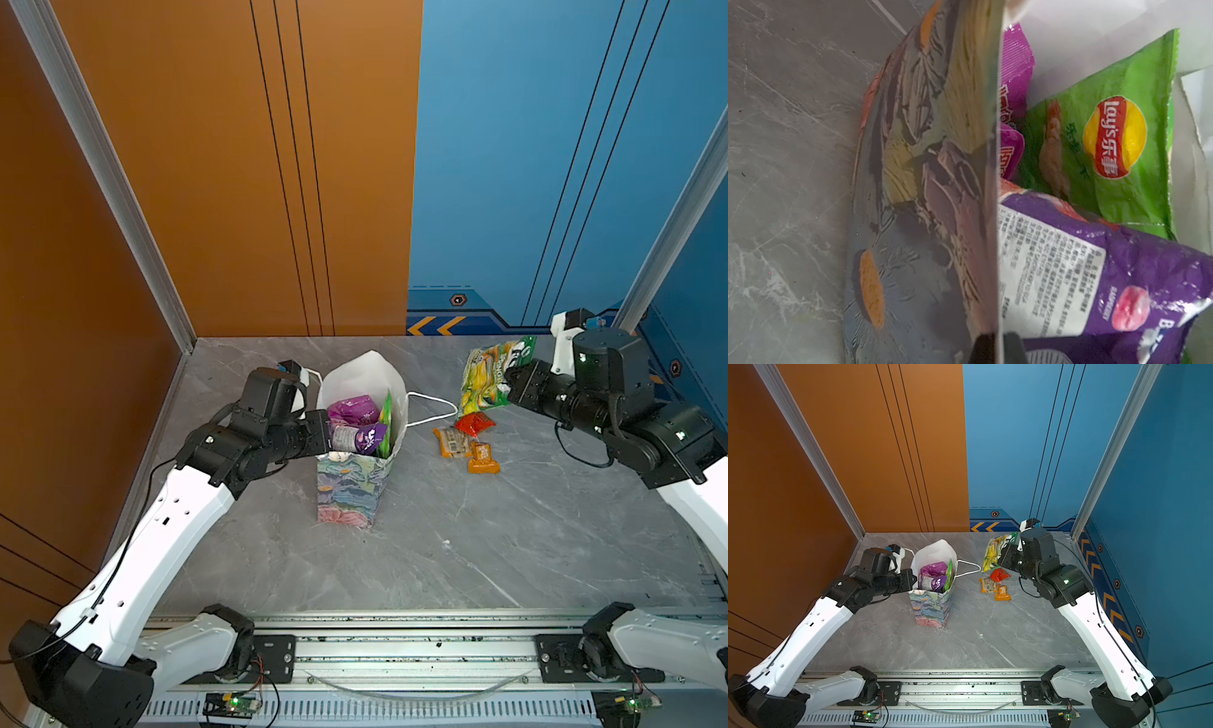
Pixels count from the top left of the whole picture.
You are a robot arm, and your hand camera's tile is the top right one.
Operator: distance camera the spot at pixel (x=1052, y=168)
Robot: Looking through the camera, the spot at pixel (x=1052, y=168) is about 23.3 cm away.
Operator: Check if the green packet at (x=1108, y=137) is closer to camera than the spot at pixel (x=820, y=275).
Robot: yes
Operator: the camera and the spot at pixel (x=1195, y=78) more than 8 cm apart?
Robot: yes
